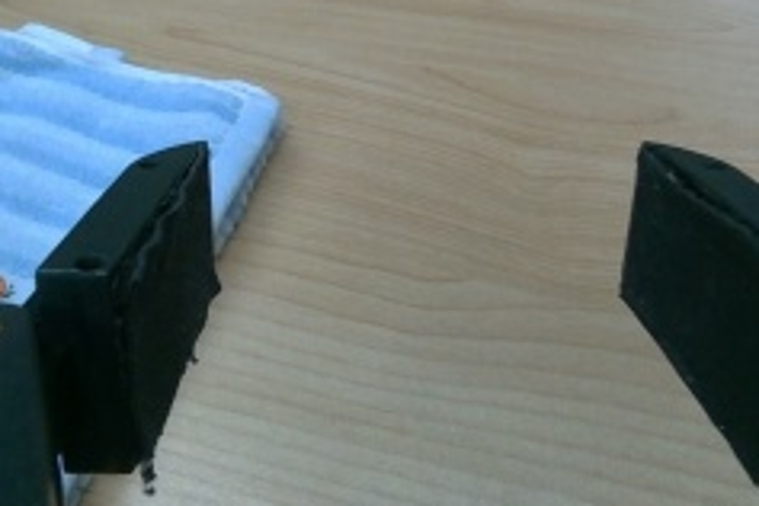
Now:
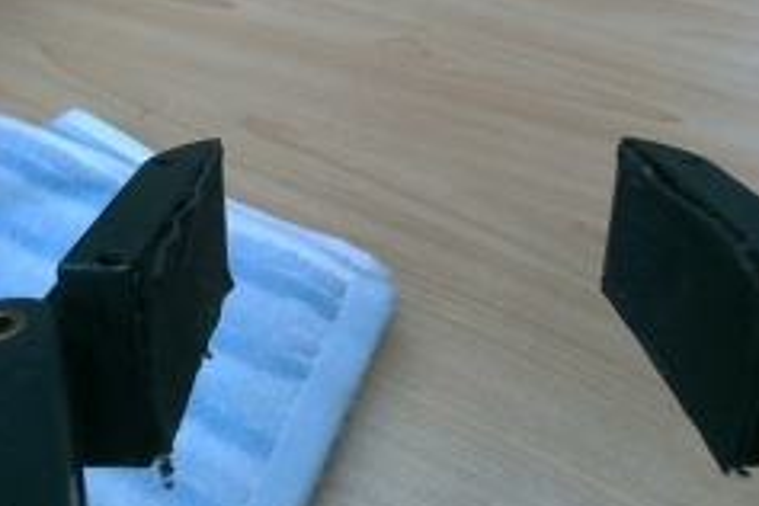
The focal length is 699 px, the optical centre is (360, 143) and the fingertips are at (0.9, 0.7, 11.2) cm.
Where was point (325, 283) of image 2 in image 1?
[226, 98]
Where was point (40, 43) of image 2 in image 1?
out of view
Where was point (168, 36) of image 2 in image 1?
out of view
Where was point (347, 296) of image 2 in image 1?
[243, 108]
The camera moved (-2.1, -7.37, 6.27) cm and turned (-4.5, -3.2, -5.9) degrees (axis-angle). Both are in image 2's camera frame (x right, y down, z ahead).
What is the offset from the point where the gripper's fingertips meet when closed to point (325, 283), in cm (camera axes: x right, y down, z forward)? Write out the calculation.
Same point in image 1: (226, 98)
Lens distortion: small
Corrected for the turn = (226, 98) rotated by (4.5, 3.2, 5.9) degrees = (273, 32)
Disparity in y = 32 - 283 = -251 px
Pixels from centre = 32 - 143 = -111 px
Depth = (focal length × move down - pixels from centre × move ahead) / disparity = (699 × (-7.37) - (-111) × 6.27) / (-251) = (-5151.63 - (-695.97)) / (-251) = -4455.66 / (-251) = 17.8 cm
Right of the camera = (x - centre x) × depth / focal length = (325 - 360) × 17.8 / 699 = -0.9 cm
Down from the camera = (y - centre y) × depth / focal length = (283 - 143) × 17.8 / 699 = 3.6 cm
Offset = (right, down, depth) - fingertips = (-0.9, 3.6, 17.8) - (0.9, 0.7, 11.2) = (-1.8, 2.9, 6.6) cm
Would the fingertips close on that exact spot? no
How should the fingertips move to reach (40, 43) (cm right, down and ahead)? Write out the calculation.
Same point in image 1: out of view, so can't triangulate
Depth by eye ≈ 27.0 cm
Right of the camera = (x - centre x) × depth / focal length = (40 - 360) × 27.0 / 699 = -12.4 cm
Down from the camera = (y - centre y) × depth / focal length = (43 - 143) × 27.0 / 699 = -3.9 cm
Offset = (right, down, depth) - fingertips = (-12.4, -3.9, 27.0) - (0.9, 0.7, 11.2) = (-13.3, -4.6, 15.8) cm
Would the fingertips close on that exact spot? no
